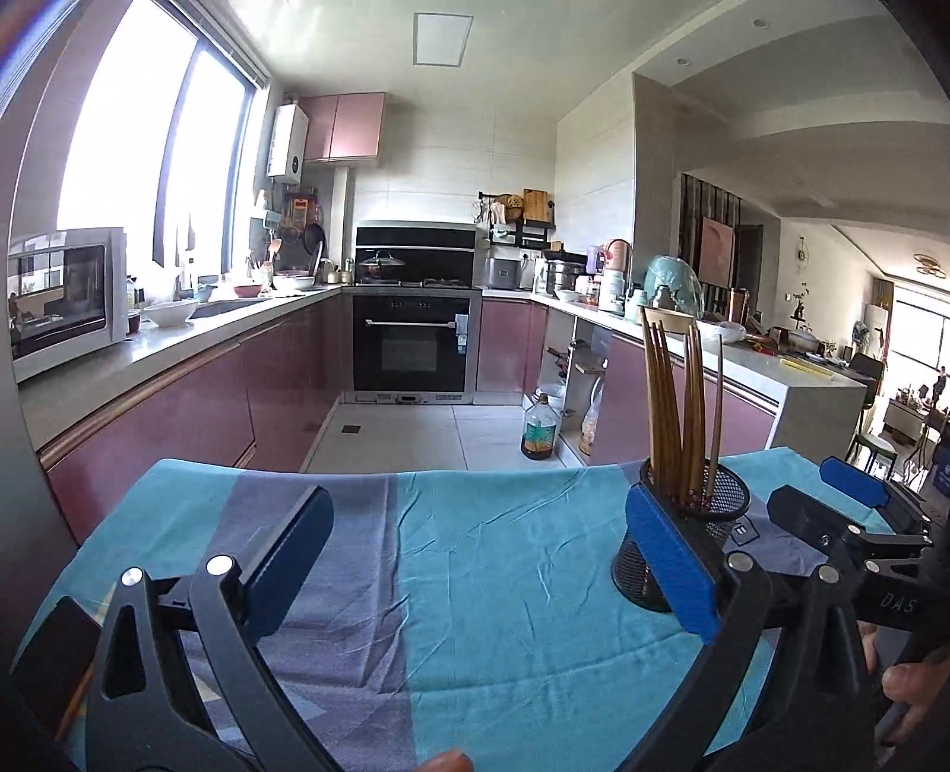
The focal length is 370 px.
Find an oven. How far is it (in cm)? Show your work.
Position in the image: (414, 339)
Endpoints: (352, 343), (477, 348)
Size in pixels = √((477 − 352)² + (348 − 343)²) = 125 px
Actual size ≈ 79.8 cm
Depth = focal length × actual size / size in pixels = 370 × 79.8 / 125 = 236.2 cm
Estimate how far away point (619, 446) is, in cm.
129.5
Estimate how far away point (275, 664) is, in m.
0.140
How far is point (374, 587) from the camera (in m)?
0.220
